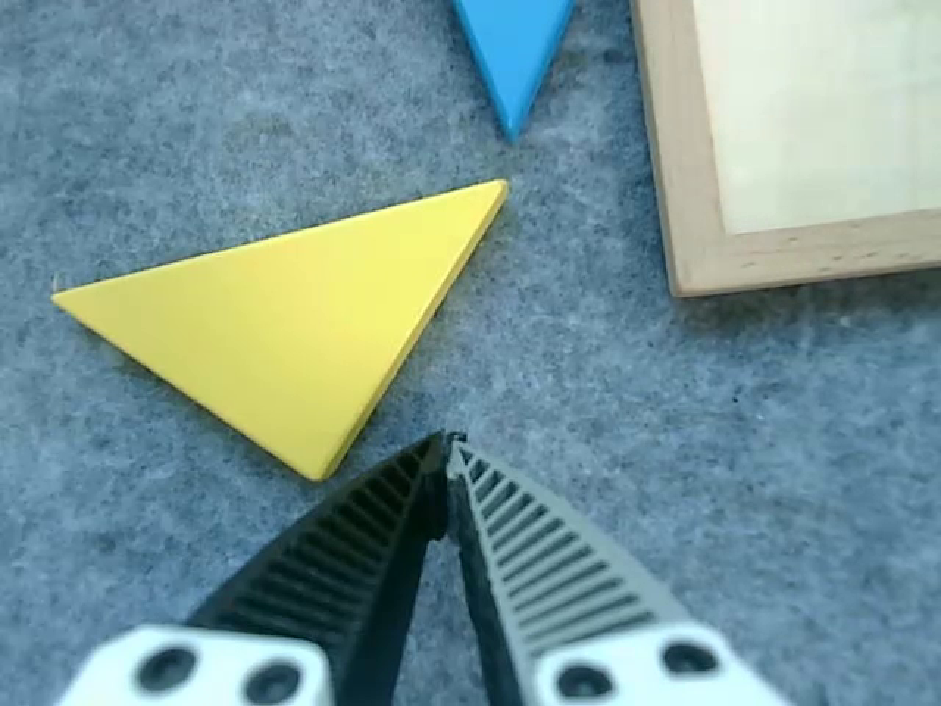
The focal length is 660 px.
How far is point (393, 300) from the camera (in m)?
0.123
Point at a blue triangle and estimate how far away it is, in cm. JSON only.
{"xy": [515, 36], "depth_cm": 12.3}
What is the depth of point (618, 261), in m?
0.127
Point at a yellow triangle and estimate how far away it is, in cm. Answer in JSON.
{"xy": [285, 331], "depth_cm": 12.4}
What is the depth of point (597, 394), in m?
0.126
